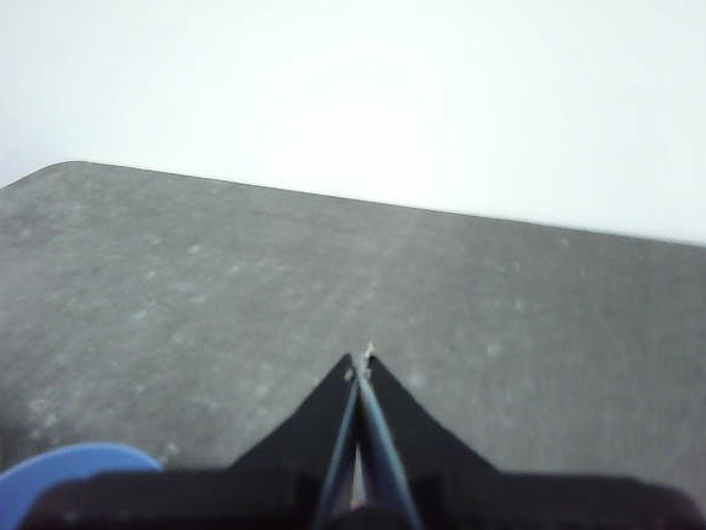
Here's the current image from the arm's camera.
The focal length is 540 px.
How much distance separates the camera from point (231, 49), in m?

~0.784 m

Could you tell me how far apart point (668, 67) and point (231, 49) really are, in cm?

~56.8 cm

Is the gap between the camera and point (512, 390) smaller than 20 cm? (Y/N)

N

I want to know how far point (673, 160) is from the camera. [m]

~0.655 m

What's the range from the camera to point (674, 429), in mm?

~449 mm

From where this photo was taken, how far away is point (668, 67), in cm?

~60.6 cm

